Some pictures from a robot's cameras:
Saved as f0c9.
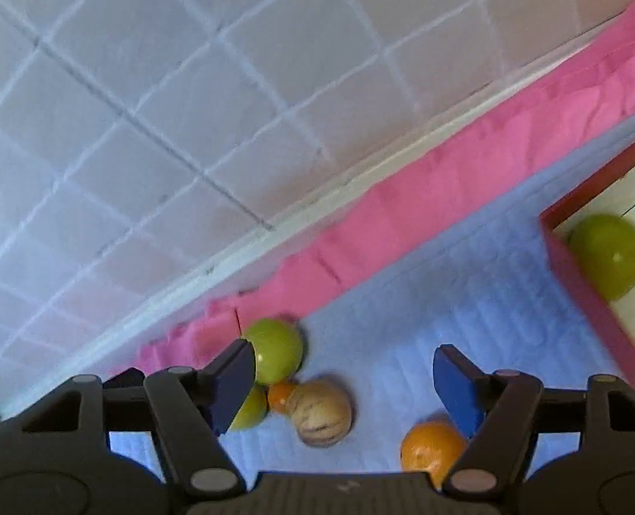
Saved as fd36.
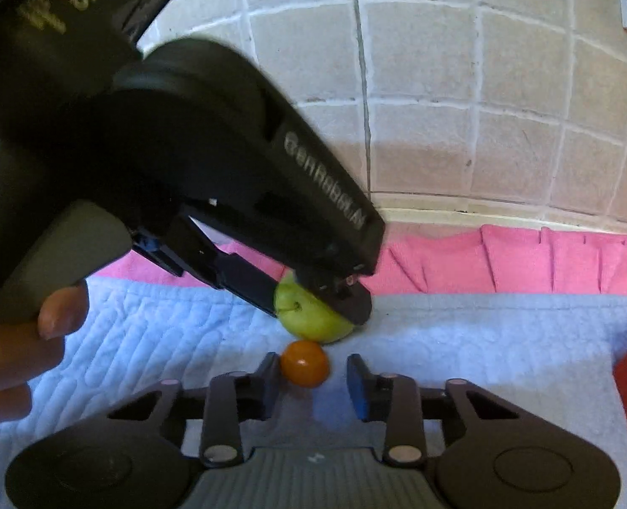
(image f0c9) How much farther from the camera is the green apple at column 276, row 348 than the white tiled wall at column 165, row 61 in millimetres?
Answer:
~71 mm.
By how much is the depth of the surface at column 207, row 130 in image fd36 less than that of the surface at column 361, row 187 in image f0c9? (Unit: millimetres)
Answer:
285 mm.
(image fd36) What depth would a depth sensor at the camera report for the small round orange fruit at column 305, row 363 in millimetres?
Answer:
~147 mm.
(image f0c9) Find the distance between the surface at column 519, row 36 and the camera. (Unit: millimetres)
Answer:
~265 mm.
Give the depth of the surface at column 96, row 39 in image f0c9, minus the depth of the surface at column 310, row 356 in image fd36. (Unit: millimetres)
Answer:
58 mm.
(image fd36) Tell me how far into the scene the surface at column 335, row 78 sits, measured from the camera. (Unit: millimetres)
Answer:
~189 mm.
